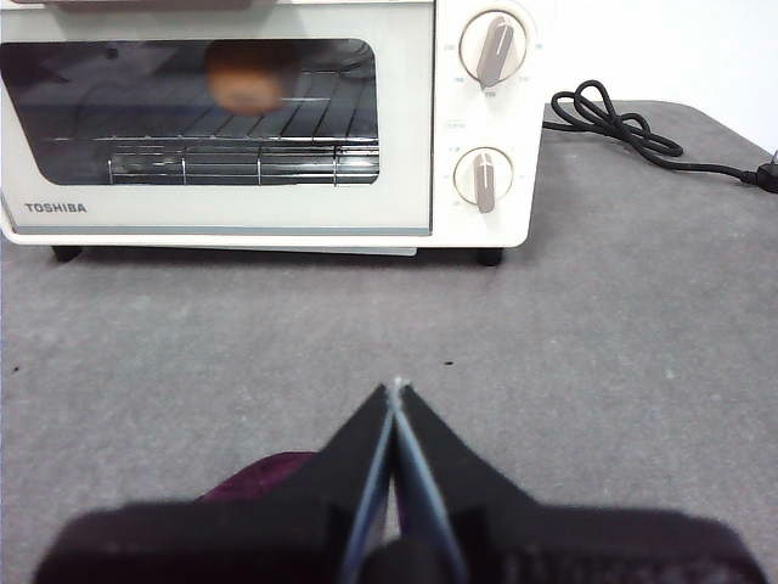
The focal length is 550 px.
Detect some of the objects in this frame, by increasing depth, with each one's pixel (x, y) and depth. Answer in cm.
orange round object: [247, 78]; 31.9 cm
white toaster oven: [398, 125]; 32.9 cm
black power cord: [633, 129]; 60.4 cm

